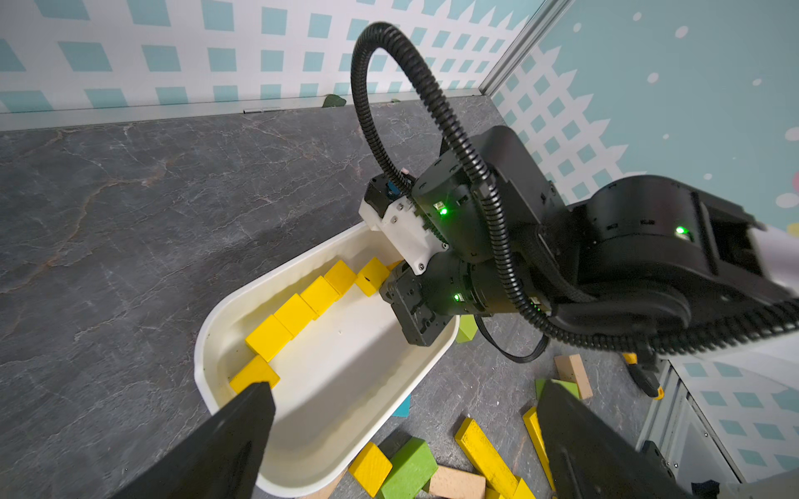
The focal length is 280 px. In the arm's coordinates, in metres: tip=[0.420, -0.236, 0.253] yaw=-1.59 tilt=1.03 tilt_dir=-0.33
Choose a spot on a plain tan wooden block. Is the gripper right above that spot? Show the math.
Plain tan wooden block: at (450, 477)
Where the gripper would land: (299, 400)
Error right in the picture ≈ 0.169 m
Error up in the picture ≈ -0.071 m
Picture right, in the arm's axes = (cos(yaw), sin(yaw)) = (cos(-1.59), sin(-1.59)) = (-0.019, -1.000)
Picture up, in the arm's axes = (-sin(yaw), cos(yaw)) = (1.000, -0.019)
Move = error right × picture right + error up × picture up = 0.169 × (-0.019, -1.000) + (-0.071) × (1.000, -0.019) = (-0.074, -0.168) m
Target = tip + move = (0.420, -0.236) + (-0.074, -0.168) = (0.346, -0.404) m
Distance to move = √((-0.074)² + (-0.168)²) = 0.184 m
Lined up (within 0.02 m)? 0.184 ≥ 0.02, so no
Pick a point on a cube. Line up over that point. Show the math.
Cube: at (370, 468)
Where the gripper would land: (299, 400)
Error right in the picture ≈ 0.069 m
Error up in the picture ≈ -0.054 m
Picture right, in the arm's axes = (cos(yaw), sin(yaw)) = (cos(-1.59), sin(-1.59)) = (-0.019, -1.000)
Picture up, in the arm's axes = (-sin(yaw), cos(yaw)) = (1.000, -0.019)
Move = error right × picture right + error up × picture up = 0.069 × (-0.019, -1.000) + (-0.054) × (1.000, -0.019) = (-0.055, -0.068) m
Target = tip + move = (0.420, -0.236) + (-0.055, -0.068) = (0.365, -0.304) m
Distance to move = √((-0.055)² + (-0.068)²) = 0.087 m
Already lined up (within 0.02 m)? 0.087 ≥ 0.02, so no
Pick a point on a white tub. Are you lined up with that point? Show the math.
White tub: at (351, 368)
Where the gripper would land: (299, 400)
Error right in the picture ≈ 0.050 m
Error up in the picture ≈ 0.029 m
Picture right, in the arm's axes = (cos(yaw), sin(yaw)) = (cos(-1.59), sin(-1.59)) = (-0.019, -1.000)
Picture up, in the arm's axes = (-sin(yaw), cos(yaw)) = (1.000, -0.019)
Move = error right × picture right + error up × picture up = 0.050 × (-0.019, -1.000) + 0.029 × (1.000, -0.019) = (0.028, -0.051) m
Target = tip + move = (0.420, -0.236) + (0.028, -0.051) = (0.448, -0.287) m
Distance to move = √(0.028² + (-0.051)²) = 0.058 m
Lined up (within 0.02 m)? 0.058 ≥ 0.02, so no
